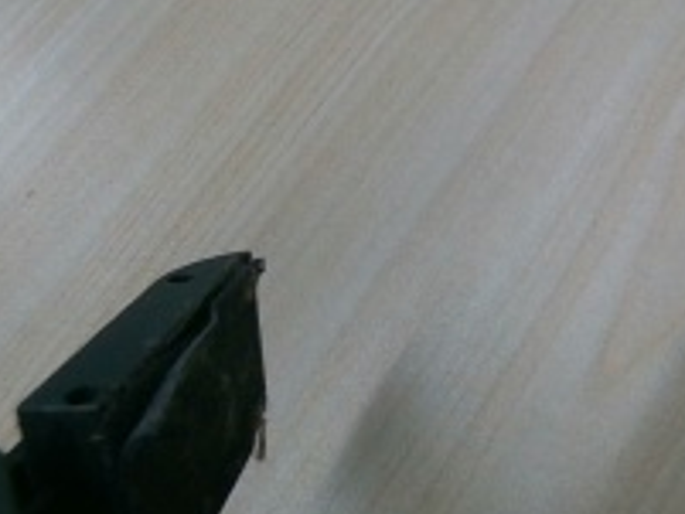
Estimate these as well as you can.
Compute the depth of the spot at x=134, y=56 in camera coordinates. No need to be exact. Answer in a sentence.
I'd say 17 centimeters.
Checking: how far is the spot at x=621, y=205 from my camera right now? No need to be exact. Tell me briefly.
12 centimeters or so.
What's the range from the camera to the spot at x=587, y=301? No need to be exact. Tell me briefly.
12 centimeters, roughly.
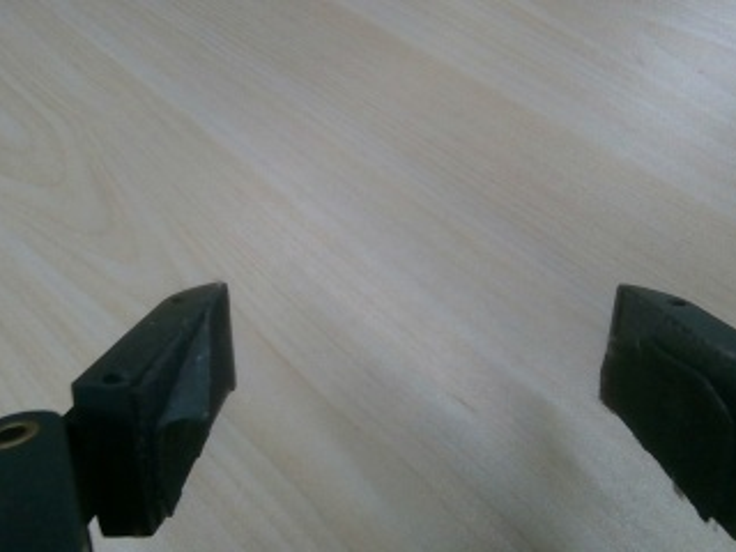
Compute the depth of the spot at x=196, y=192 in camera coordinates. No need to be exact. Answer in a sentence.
I'd say 17 centimeters.
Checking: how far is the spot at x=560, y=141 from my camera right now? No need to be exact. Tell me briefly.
17 centimeters or so.
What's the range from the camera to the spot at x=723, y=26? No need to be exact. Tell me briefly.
19 centimeters, roughly.
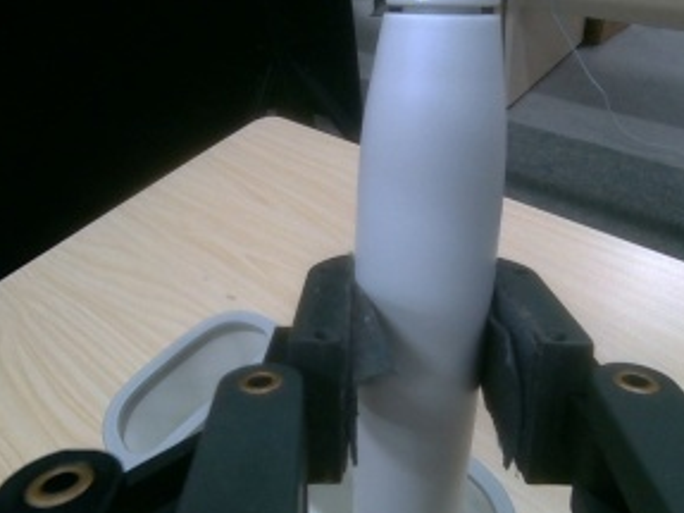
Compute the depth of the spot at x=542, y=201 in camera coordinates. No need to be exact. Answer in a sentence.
I'd say 134 centimeters.
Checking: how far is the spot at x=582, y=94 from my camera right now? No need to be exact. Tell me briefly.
165 centimeters or so.
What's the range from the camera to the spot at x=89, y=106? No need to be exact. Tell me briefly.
87 centimeters, roughly.
